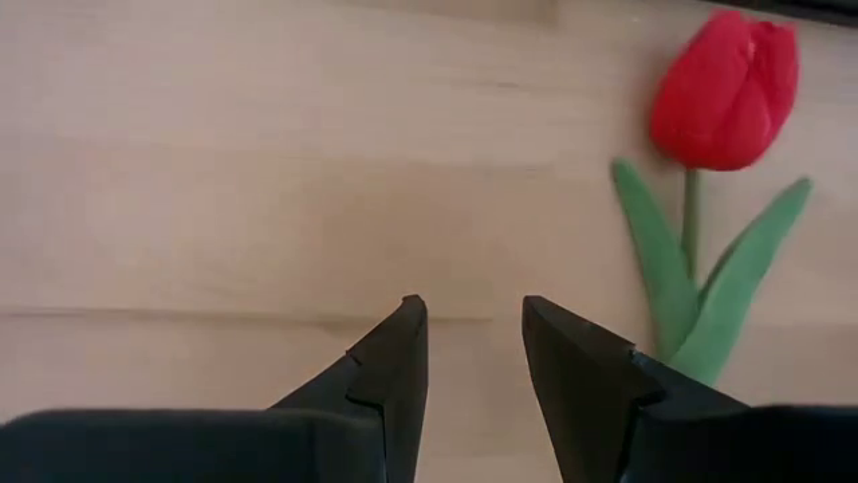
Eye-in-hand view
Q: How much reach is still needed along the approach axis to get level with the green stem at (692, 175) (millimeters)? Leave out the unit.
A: 42
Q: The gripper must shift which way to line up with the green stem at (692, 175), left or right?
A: right
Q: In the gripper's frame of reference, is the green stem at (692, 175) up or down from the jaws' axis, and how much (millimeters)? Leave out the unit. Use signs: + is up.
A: 29
